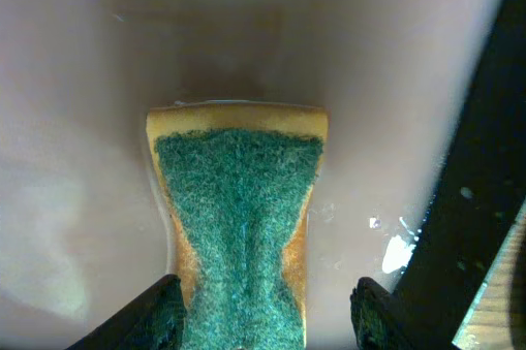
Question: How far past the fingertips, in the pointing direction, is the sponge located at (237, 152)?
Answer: 1.1 centimetres

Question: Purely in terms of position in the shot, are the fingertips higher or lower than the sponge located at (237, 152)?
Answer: lower

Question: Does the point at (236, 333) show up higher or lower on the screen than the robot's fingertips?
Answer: lower

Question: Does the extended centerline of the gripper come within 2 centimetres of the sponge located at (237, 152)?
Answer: nope

